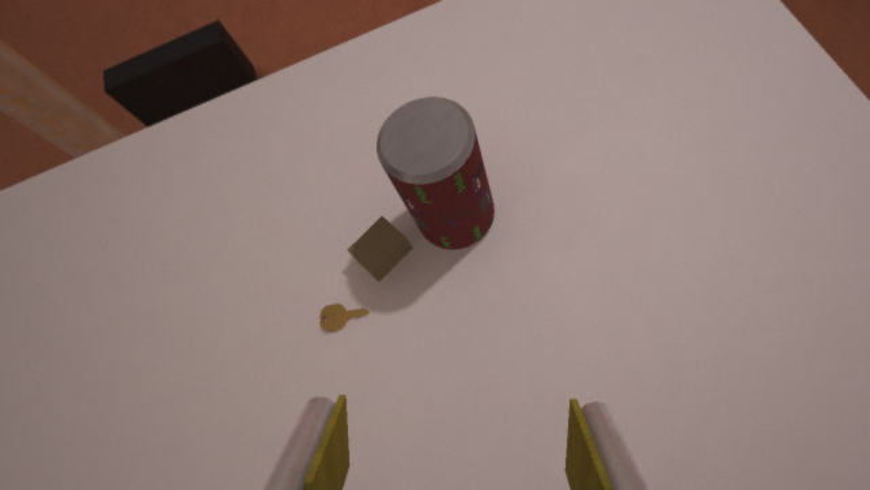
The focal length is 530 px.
Relative to my fingers, the block at pixel 381,248 is on my left.
From the hand's current position, the key at pixel 339,316 is to the left.
To line up with the can at pixel 438,170, the gripper must shift left.
The gap from the gripper tips to the point at 120,460 is around forty-two centimetres.
In my own camera frame, to point at the can at pixel 438,170 I have to go up.
